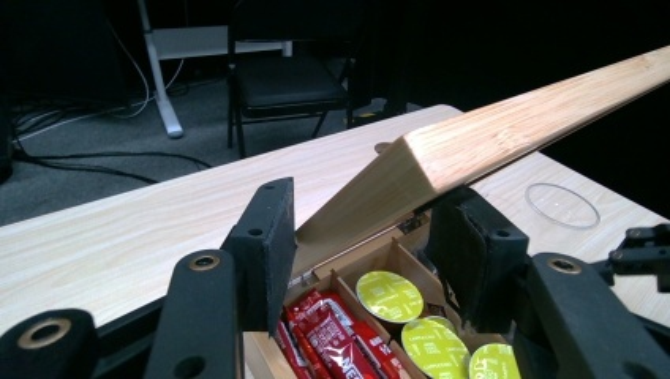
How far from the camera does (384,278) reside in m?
0.28

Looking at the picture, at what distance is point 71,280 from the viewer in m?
0.33

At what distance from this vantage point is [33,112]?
5.635ft

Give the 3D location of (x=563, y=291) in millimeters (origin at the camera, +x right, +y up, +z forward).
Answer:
(40, -18, 60)

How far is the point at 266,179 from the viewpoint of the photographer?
1.592 ft

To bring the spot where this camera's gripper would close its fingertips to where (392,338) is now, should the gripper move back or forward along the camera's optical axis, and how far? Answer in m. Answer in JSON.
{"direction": "forward", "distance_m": 0.128}

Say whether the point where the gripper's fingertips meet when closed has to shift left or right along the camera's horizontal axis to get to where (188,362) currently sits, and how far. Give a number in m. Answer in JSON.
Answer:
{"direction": "left", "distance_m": 0.030}

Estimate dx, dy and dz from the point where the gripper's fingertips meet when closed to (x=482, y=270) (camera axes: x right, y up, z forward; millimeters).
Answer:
(22, -10, -40)

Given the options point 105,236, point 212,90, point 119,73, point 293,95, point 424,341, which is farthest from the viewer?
point 212,90

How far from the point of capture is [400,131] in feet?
2.09

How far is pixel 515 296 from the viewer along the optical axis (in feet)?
0.24

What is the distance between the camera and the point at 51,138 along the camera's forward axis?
1.59 metres

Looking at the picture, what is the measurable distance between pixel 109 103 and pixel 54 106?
41.2cm

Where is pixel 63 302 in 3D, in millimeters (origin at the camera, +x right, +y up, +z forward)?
(-251, -104, 314)

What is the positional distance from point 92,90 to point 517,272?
1.98m

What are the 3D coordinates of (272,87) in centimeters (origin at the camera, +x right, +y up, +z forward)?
(-22.5, 36.7, 123.2)

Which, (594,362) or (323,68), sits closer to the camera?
(594,362)

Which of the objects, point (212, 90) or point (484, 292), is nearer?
point (484, 292)

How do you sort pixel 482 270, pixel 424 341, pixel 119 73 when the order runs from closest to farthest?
pixel 482 270
pixel 424 341
pixel 119 73

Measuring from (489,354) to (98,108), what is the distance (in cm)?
215.9

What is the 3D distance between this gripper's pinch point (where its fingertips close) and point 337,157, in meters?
0.44

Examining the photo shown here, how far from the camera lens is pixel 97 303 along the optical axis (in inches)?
12.46

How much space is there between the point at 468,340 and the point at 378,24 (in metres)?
1.86

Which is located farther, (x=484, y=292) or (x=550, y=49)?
(x=550, y=49)

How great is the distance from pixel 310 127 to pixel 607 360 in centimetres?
189.7

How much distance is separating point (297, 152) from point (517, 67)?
1258mm

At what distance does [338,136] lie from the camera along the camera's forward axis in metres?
0.60
